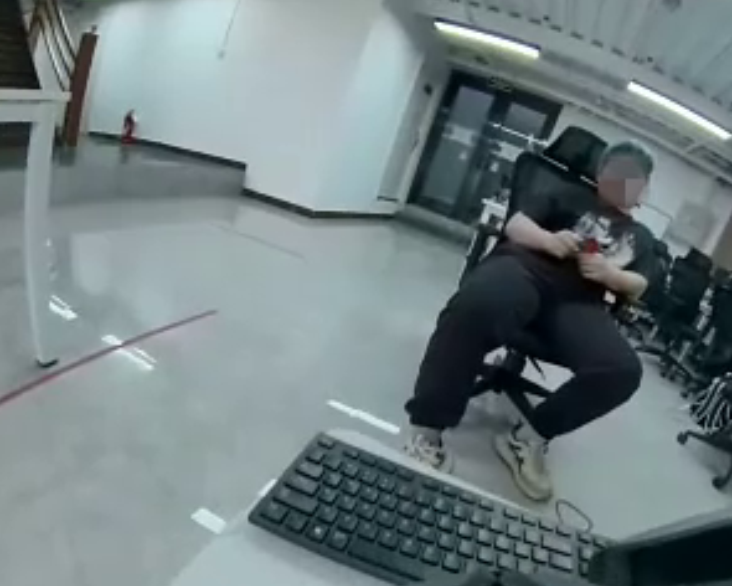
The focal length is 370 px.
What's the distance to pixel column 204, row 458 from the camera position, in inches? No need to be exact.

approximately 35in

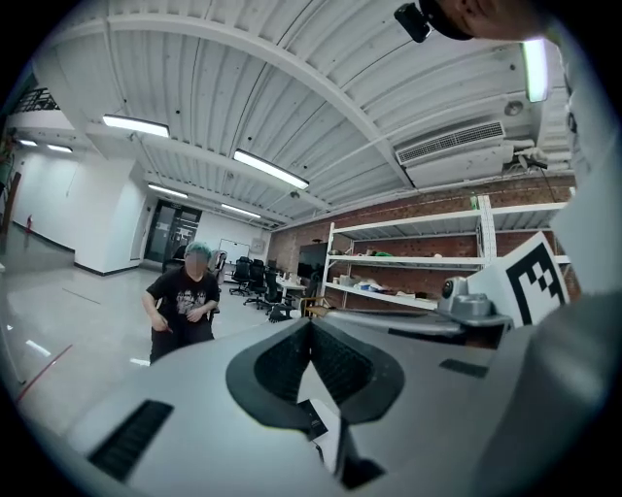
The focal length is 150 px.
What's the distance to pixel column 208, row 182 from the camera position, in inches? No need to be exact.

approximately 125in

